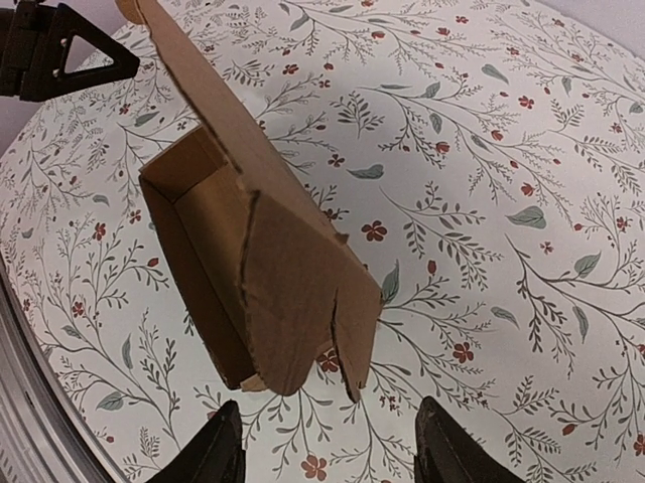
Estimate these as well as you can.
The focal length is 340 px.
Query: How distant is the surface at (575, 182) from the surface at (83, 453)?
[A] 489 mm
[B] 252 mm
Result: A
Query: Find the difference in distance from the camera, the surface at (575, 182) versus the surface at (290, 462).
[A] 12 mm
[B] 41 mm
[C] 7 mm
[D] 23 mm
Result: B
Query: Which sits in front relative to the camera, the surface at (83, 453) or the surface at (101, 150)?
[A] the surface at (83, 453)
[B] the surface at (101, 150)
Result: A
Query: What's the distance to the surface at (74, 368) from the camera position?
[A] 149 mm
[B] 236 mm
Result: B
